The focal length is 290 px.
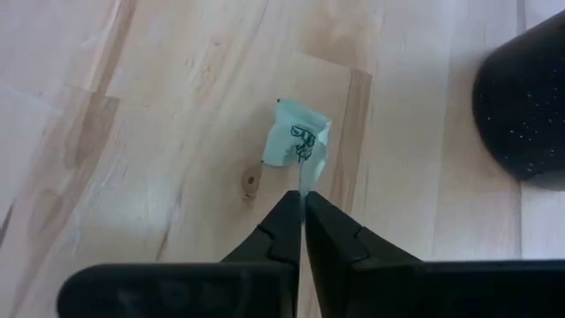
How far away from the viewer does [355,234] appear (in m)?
0.07

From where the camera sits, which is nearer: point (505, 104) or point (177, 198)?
point (177, 198)

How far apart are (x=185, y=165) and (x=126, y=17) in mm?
72

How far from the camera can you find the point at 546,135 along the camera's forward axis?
0.415 ft

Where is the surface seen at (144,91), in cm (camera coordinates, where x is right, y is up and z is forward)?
(-5.8, 2.8, 12.2)

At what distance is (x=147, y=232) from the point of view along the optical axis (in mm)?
112

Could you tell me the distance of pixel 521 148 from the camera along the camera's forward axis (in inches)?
5.45

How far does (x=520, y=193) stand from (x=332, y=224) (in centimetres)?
13.8

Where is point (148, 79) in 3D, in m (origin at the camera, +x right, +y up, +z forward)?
(-0.057, 0.033, 0.123)

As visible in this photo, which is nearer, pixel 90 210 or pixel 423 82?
pixel 90 210

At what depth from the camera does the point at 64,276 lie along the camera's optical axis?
104mm

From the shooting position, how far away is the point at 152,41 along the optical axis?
12.7cm

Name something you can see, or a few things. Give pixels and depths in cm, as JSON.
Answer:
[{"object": "small pale green-and-silvery packet", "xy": [298, 144], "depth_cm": 12.1}]

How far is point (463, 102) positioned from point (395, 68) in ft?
0.14

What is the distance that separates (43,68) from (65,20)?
23 mm

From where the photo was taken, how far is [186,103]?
125mm

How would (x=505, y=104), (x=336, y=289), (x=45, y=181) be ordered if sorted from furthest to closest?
1. (x=505, y=104)
2. (x=45, y=181)
3. (x=336, y=289)

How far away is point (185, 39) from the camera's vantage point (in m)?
0.13
